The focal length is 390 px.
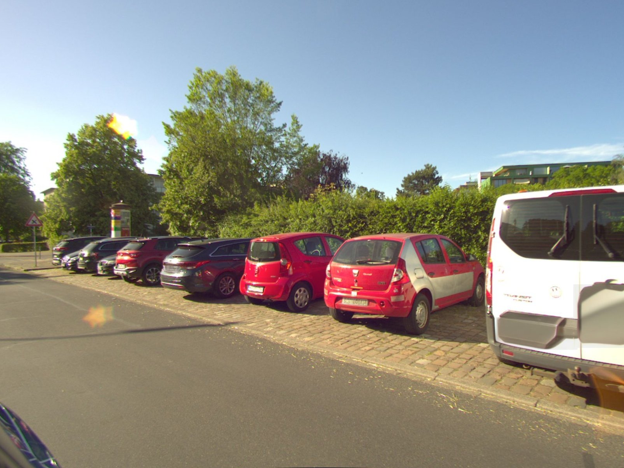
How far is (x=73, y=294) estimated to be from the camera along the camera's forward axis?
1170 cm

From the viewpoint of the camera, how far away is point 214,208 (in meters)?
21.4

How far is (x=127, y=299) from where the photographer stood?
10.6 meters

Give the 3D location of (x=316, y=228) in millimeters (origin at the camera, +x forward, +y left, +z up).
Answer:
(15244, -194, 197)

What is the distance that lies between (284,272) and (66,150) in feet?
176

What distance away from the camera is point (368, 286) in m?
5.83

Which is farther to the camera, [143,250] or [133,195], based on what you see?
[133,195]

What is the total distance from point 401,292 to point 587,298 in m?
2.59

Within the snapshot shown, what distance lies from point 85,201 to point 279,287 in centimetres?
4986

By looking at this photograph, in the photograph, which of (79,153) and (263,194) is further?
(79,153)

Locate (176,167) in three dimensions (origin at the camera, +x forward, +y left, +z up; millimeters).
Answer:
(22912, 7880, 3792)

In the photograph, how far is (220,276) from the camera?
9607mm

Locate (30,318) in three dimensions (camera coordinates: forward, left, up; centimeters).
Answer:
(796, 560, -164)

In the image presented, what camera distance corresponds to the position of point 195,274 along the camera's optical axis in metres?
9.21

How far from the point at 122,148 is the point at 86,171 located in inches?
229

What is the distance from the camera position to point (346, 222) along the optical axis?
14.3m

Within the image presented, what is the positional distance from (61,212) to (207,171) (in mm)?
37579

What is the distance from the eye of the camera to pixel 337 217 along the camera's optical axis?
1452 centimetres

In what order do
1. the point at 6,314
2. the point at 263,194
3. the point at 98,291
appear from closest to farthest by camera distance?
the point at 6,314, the point at 98,291, the point at 263,194

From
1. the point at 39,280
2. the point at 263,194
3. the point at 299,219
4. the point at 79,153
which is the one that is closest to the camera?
the point at 299,219

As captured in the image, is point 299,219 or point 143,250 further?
point 299,219

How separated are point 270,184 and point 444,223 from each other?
11.3 meters

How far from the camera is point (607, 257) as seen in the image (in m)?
3.19
